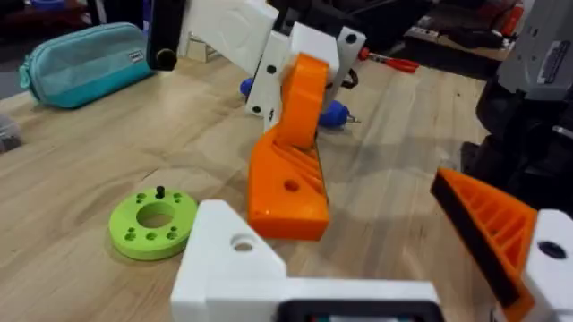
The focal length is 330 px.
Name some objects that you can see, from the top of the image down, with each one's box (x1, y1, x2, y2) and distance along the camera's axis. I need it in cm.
1. teal pencil case: [20, 22, 152, 108], 52.2 cm
2. red pliers: [358, 47, 420, 73], 85.2 cm
3. blue screwdriver: [240, 78, 361, 128], 54.2 cm
4. green round disc: [108, 189, 197, 260], 35.1 cm

